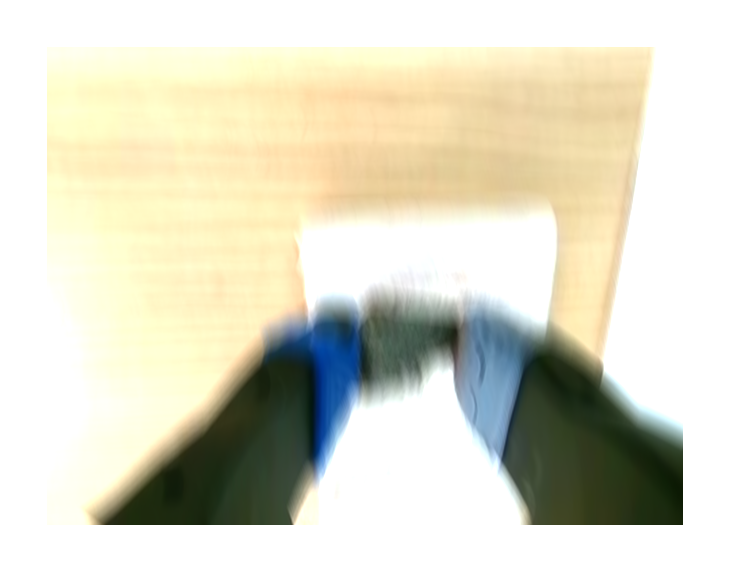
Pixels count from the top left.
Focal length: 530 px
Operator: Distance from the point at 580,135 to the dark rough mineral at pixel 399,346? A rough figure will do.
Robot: 3 inches.
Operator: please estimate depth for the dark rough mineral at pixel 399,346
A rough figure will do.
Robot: 5 inches.
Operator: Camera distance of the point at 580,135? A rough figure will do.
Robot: 5 inches.
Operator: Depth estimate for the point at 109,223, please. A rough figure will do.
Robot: 5 inches.
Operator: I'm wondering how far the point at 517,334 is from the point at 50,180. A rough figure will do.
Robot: 4 inches.
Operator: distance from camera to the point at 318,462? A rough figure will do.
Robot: 5 inches.
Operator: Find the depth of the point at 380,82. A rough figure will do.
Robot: 5 inches.
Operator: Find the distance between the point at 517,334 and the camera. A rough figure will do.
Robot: 4 inches.
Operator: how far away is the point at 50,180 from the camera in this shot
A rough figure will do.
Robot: 5 inches.
